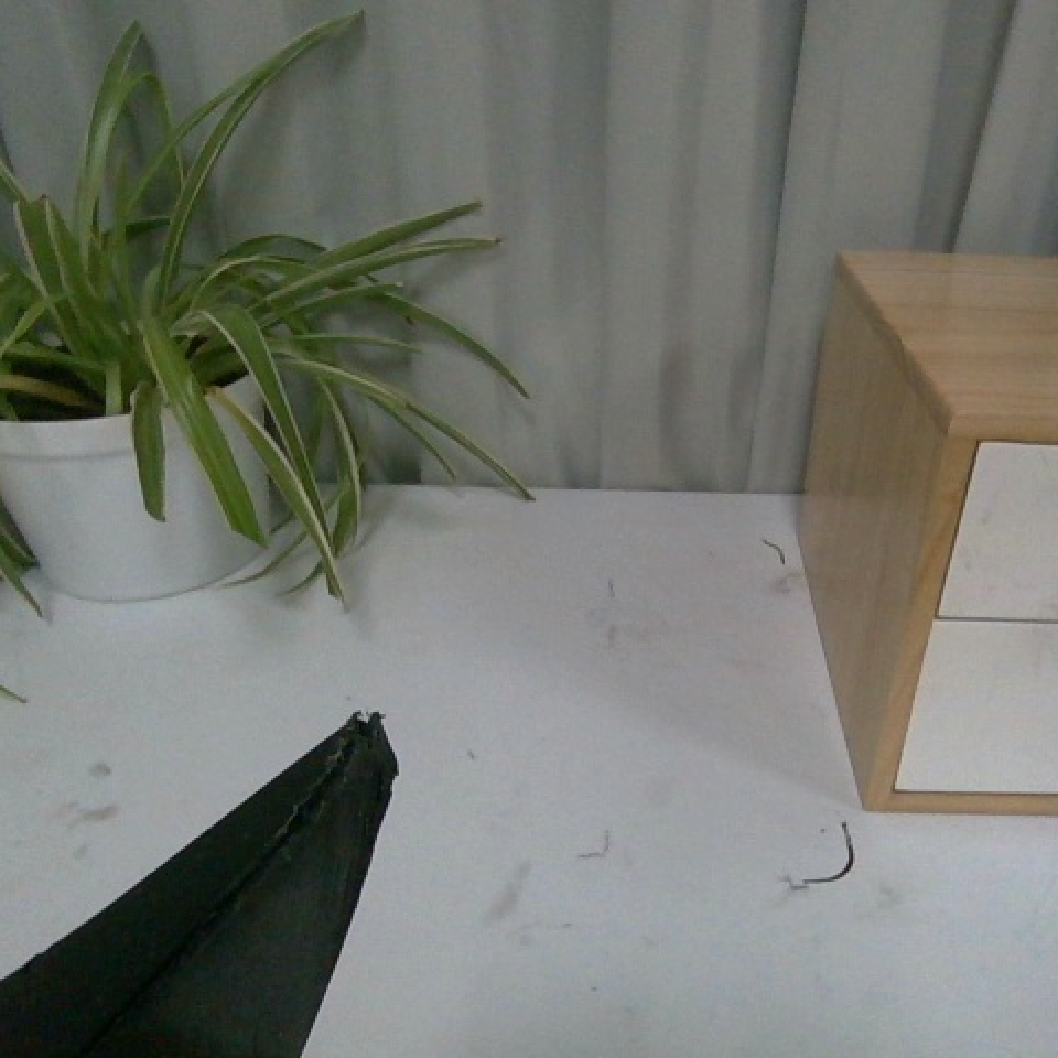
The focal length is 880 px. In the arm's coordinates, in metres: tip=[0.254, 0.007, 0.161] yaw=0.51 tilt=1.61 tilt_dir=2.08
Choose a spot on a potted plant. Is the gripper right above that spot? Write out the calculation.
Potted plant: pixel (146, 422)
Going straight down, the gripper lands: below the picture
Error right in the picture ≈ -0.247 m
Error up in the picture ≈ 0.317 m
Picture right, in the arm's axes = (cos(yaw), sin(yaw)) = (cos(0.51), sin(0.51)) = (0.873, 0.488)
Picture up, in the arm's axes = (-sin(yaw), cos(yaw)) = (-0.488, 0.873)
Move = error right × picture right + error up × picture up = -0.247 × (0.873, 0.488) + 0.317 × (-0.488, 0.873) = (-0.370, 0.156) m
Goal = tip + move = (0.254, 0.007) + (-0.370, 0.156) = (-0.116, 0.163) m
Distance to move = √((-0.370)² + 0.156²) = 0.402 m
Lined up (within 0.02 m)? 0.402 ≥ 0.02, so no
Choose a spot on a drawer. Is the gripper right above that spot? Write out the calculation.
Drawer: pixel (1048, 519)
Going straight down, the gripper lands: below the picture
Error right in the picture ≈ 0.146 m
Error up in the picture ≈ 0.222 m
Picture right, in the arm's axes = (cos(yaw), sin(yaw)) = (cos(0.51), sin(0.51)) = (0.873, 0.488)
Picture up, in the arm's axes = (-sin(yaw), cos(yaw)) = (-0.488, 0.873)
Move = error right × picture right + error up × picture up = 0.146 × (0.873, 0.488) + 0.222 × (-0.488, 0.873) = (0.019, 0.265) m
Goal = tip + move = (0.254, 0.007) + (0.019, 0.265) = (0.273, 0.272) m
Distance to move = √(0.019² + 0.265²) = 0.266 m
Lined up (within 0.02 m)? 0.266 ≥ 0.02, so no
